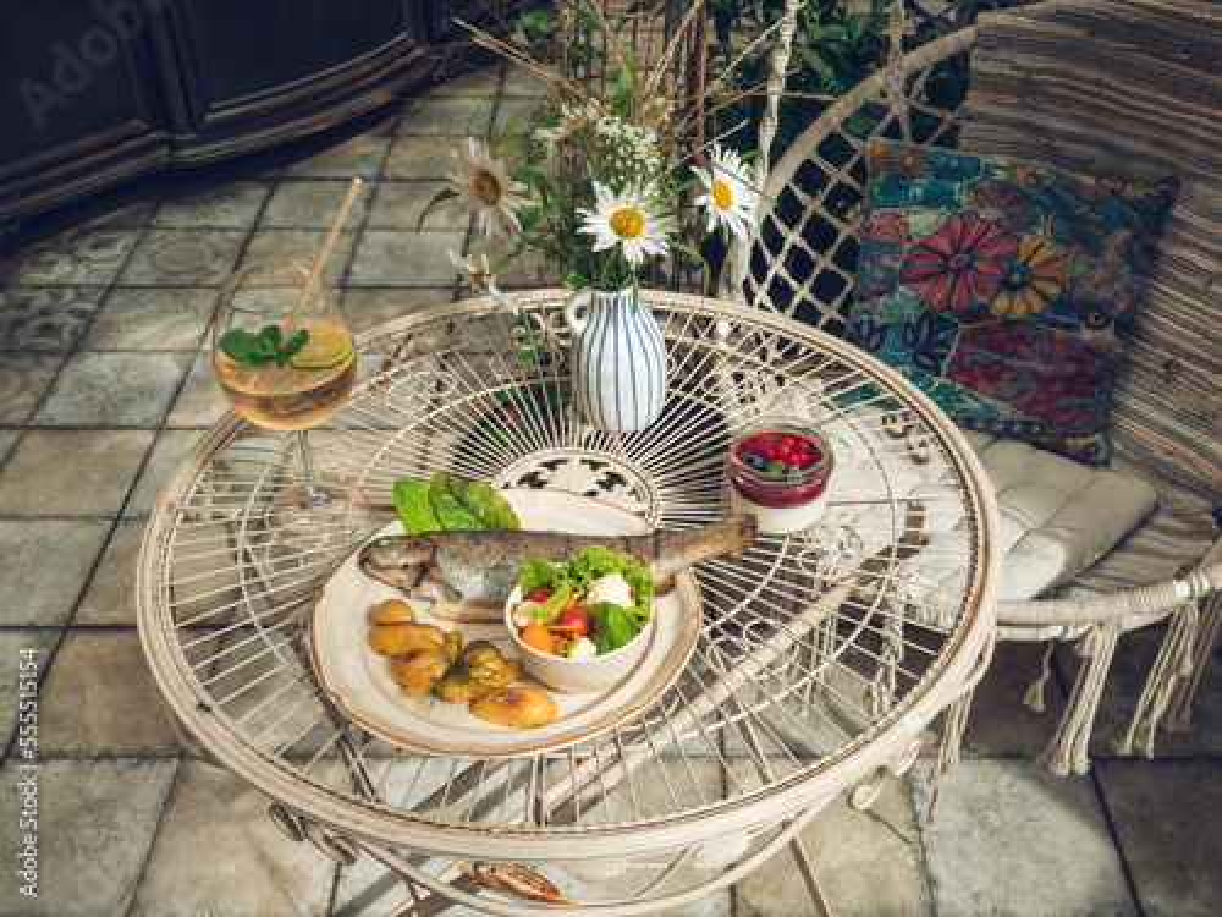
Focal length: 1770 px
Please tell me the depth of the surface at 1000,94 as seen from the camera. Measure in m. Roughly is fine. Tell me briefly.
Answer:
Looks like 1.7 metres.
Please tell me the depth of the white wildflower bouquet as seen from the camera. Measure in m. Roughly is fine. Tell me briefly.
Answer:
Looks like 1.3 metres.
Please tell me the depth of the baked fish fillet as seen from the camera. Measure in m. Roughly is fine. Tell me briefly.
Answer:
Looks like 1.4 metres.
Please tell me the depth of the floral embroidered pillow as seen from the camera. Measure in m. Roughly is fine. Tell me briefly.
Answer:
Looks like 1.7 metres.
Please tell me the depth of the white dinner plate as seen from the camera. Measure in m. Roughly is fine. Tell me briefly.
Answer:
Looks like 1.3 metres.
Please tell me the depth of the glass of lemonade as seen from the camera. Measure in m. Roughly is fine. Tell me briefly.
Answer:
Looks like 1.4 metres.
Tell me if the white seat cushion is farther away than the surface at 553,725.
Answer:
yes
